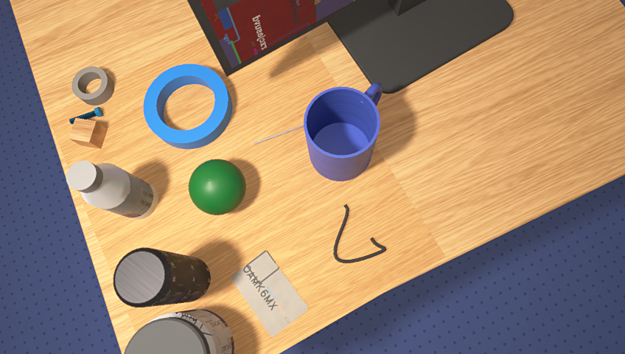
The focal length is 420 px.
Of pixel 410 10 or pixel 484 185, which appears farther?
pixel 410 10

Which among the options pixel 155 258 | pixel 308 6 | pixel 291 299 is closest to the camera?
pixel 155 258

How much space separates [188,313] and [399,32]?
43.4 cm

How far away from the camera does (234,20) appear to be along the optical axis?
15.20 inches

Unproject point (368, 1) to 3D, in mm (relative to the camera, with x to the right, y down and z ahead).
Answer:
(78, -241, 577)

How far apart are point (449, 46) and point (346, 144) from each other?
191 millimetres

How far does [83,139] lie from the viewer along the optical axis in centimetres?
52.7

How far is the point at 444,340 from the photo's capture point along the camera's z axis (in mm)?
1274

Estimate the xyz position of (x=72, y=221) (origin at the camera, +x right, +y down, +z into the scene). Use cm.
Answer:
(-81.8, 15.2, 142.9)

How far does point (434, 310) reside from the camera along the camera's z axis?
1298 mm

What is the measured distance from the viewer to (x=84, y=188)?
15.98 inches

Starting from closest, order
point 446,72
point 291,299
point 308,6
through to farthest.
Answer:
point 308,6 < point 291,299 < point 446,72

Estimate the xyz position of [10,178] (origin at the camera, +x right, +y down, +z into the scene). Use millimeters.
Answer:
(-1067, 4, 1481)

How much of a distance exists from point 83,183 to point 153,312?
0.18 m

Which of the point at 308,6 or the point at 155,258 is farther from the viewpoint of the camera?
the point at 308,6

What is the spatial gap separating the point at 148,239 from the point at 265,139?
191mm

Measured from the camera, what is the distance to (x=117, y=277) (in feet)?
1.23

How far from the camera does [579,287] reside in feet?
4.24

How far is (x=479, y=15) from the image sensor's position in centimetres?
56.3

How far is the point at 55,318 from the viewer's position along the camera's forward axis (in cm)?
135.0

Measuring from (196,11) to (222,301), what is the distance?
1.051 ft

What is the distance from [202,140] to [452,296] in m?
1.05

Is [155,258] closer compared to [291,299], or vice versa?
[155,258]
